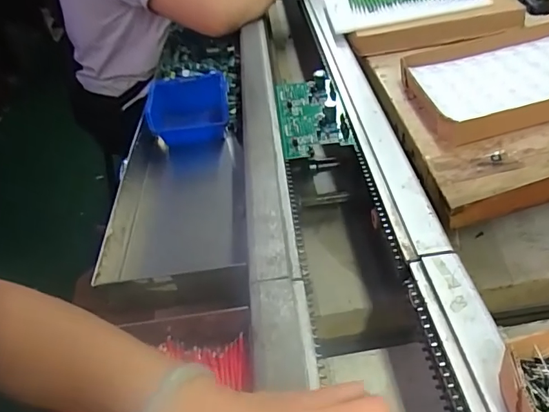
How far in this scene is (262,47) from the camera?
854mm

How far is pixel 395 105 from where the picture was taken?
703 mm

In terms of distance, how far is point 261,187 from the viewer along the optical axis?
0.542 m

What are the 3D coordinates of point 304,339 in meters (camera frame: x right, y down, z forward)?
(0.026, 0.111, 0.371)

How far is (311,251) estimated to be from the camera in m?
0.615

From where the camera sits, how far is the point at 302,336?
370 millimetres

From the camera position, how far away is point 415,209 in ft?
1.548

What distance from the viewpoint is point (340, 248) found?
0.607m

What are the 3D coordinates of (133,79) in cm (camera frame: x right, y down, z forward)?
(-31.2, -28.3, 110.7)

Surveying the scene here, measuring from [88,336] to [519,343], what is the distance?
302 mm

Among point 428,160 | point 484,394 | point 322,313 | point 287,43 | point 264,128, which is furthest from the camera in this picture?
point 287,43

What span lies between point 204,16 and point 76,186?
1.475 metres

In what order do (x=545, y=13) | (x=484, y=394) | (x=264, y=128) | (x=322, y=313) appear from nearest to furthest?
(x=484, y=394), (x=322, y=313), (x=264, y=128), (x=545, y=13)

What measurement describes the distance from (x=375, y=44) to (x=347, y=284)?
0.506m

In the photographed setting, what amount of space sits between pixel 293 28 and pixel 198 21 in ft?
0.923

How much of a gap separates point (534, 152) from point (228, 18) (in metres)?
0.694

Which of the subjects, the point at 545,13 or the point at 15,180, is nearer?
the point at 545,13

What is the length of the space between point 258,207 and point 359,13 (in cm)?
58.9

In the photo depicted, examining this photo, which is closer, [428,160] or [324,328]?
[324,328]

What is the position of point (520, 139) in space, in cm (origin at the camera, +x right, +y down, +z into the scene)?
(32.3, -8.8, 57.0)

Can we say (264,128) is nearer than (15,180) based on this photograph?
Yes

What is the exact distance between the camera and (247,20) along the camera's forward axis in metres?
0.984

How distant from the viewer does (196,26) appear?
3.249ft
